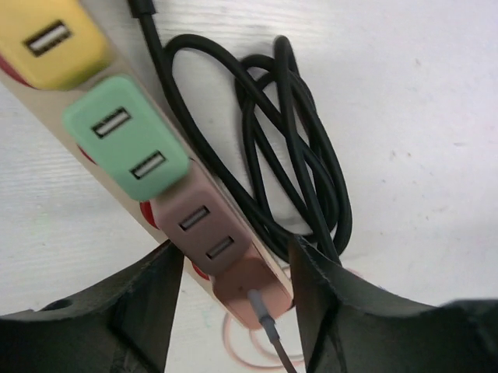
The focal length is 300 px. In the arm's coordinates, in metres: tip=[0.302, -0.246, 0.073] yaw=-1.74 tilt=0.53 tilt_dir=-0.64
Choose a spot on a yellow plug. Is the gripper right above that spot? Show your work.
Yellow plug: pixel (52, 43)
Spot straight below the gripper: (237, 238)
Error right in the image ≈ -0.058 m
Error up in the image ≈ 0.083 m
Image right, in the arm's axes = (cos(yaw), sin(yaw)) = (cos(-1.74), sin(-1.74)) = (-0.168, -0.986)
Image up, in the arm's axes = (-sin(yaw), cos(yaw)) = (0.986, -0.168)
Move = error right * image right + error up * image up = -0.058 * (-0.168, -0.986) + 0.083 * (0.986, -0.168) = (0.092, 0.043) m
Goal = tip + move = (0.302, -0.246) + (0.092, 0.043) = (0.394, -0.203) m
Distance to move = sqrt(0.092^2 + 0.043^2) = 0.102 m
Lined up (within 0.02 m)? 0.102 >= 0.02, so no
